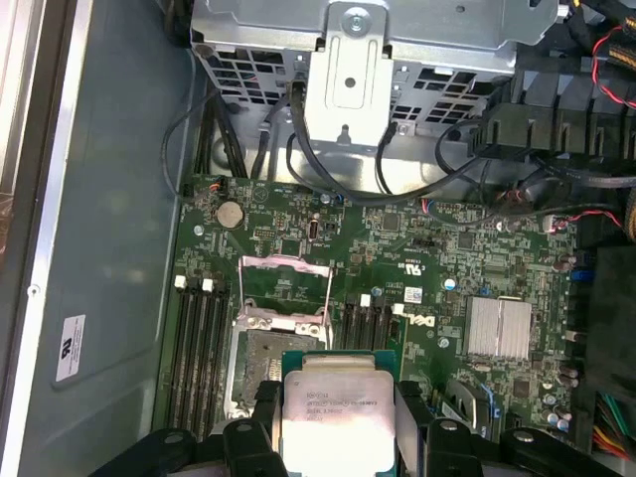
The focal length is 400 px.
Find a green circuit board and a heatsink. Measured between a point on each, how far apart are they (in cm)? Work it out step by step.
Green circuit board: pixel (390, 253), depth ≈ 30.1 cm
Heatsink: pixel (498, 323), depth ≈ 28.6 cm
Offset across the image ≈ 9.2 cm
Depth offset = 30.1 − 28.6 = 1.5 cm
Total distance = √(offset across the image² + depth offset²) = √(9.2² + 1.5²) = 9.3 cm
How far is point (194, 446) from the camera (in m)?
0.107
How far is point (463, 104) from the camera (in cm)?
27.5
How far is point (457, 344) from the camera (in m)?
0.295
